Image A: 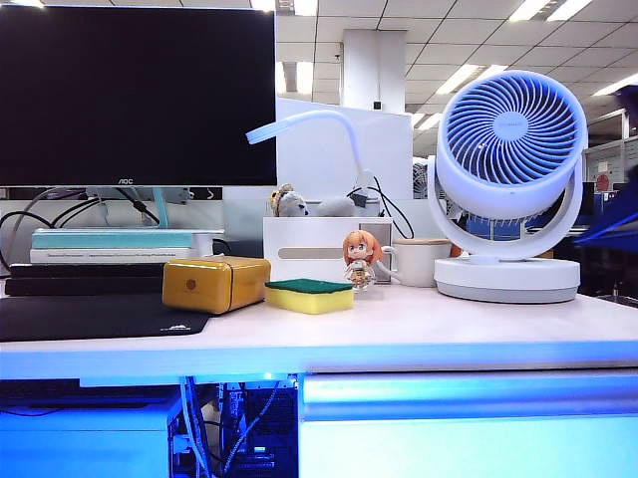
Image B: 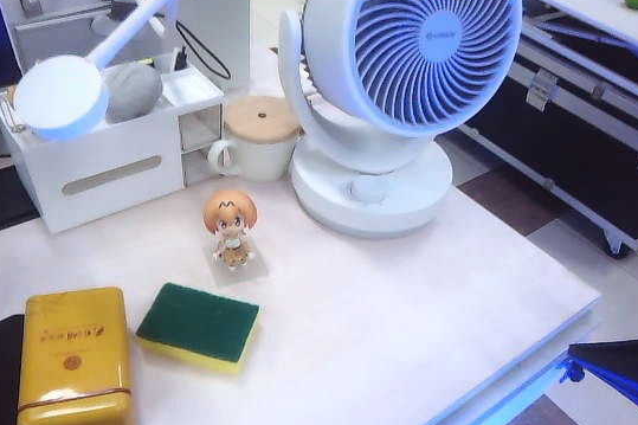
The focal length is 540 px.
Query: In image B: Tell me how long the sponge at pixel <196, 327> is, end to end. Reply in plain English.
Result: The overall length of the sponge at pixel <196, 327> works out to 4.2 inches.
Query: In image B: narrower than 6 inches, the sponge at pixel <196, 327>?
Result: yes
